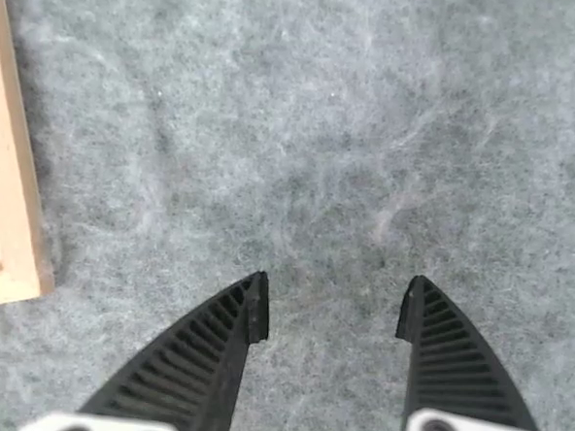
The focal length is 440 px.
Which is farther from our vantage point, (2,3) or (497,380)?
(2,3)

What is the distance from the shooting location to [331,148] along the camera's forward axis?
0.483ft

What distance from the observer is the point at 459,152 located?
0.150 meters

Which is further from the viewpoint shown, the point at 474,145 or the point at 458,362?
the point at 474,145

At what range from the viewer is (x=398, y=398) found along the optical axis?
0.499 feet

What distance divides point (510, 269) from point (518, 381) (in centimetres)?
4.0

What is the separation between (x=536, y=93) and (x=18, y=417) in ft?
0.667

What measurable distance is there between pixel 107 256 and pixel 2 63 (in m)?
0.066

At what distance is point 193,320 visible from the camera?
104 mm

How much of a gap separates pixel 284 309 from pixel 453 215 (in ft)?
0.216

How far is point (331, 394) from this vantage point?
150mm

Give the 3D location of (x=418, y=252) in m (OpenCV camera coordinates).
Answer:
(0.045, 0.013, 0.151)

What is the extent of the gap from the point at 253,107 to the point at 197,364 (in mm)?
85

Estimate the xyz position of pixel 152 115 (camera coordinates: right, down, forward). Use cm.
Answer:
(-4.4, -3.3, 14.4)

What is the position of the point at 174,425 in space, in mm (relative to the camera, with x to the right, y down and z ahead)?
(-20, 37, 77)

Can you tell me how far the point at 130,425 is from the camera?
0.240 feet

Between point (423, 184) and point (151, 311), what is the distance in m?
0.101

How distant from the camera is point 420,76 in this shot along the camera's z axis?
0.147 metres

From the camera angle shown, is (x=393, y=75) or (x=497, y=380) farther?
(x=393, y=75)

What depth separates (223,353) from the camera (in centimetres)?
9.7

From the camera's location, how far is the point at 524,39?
148 mm
